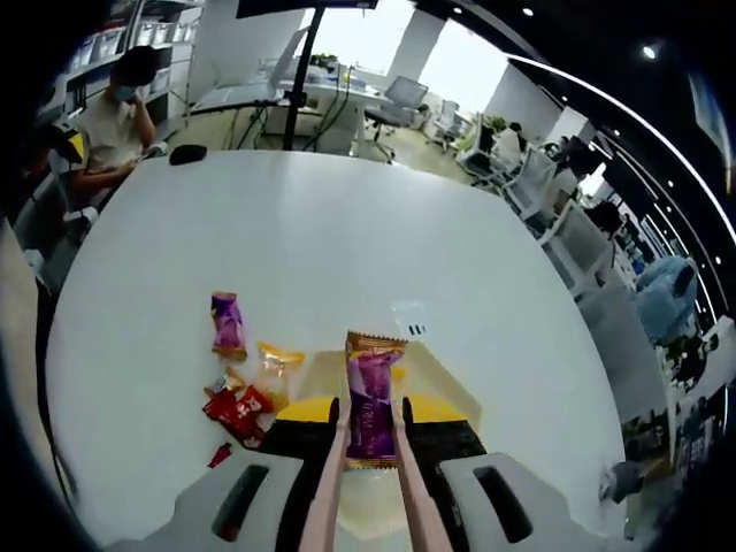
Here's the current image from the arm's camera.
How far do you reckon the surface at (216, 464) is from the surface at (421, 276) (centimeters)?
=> 37.3 cm
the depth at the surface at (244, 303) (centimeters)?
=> 26.2 cm
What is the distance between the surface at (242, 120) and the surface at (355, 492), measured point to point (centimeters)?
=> 365.7 cm
